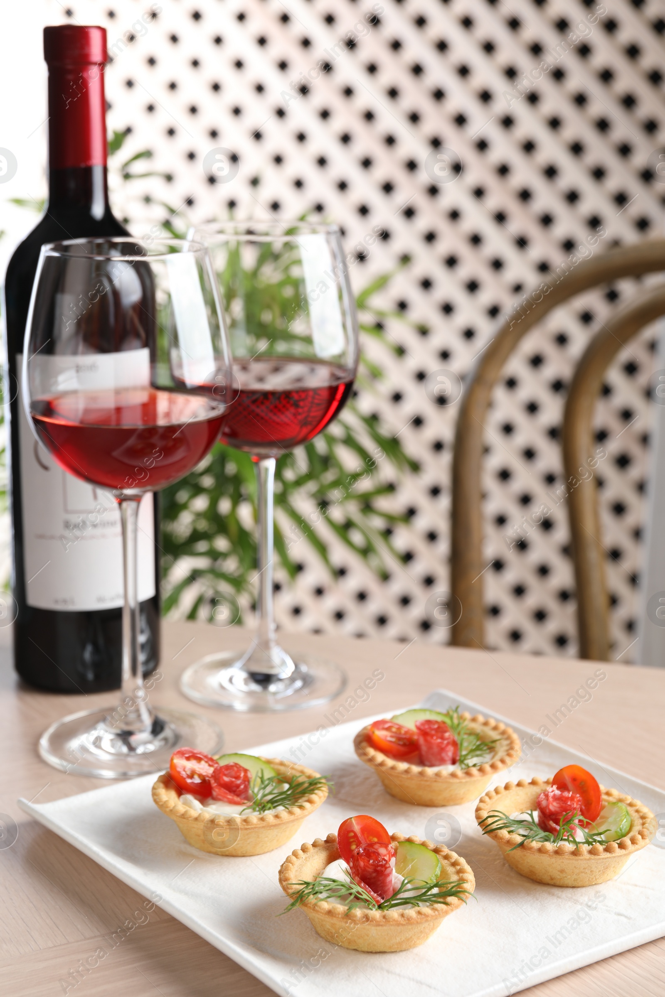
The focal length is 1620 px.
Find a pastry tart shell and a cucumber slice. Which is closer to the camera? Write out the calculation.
Pastry tart shell: pixel (371, 920), depth ~ 54.0 cm
Cucumber slice: pixel (248, 764), depth ~ 64.9 cm
Depths: 54.0 < 64.9
Closer to the camera: pastry tart shell
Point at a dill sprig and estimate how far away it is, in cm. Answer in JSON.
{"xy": [365, 900], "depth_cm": 55.4}
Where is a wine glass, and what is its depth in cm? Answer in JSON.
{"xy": [126, 436], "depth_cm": 69.6}
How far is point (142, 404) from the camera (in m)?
0.704
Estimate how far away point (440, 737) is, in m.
0.675
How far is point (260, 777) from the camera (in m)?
0.638
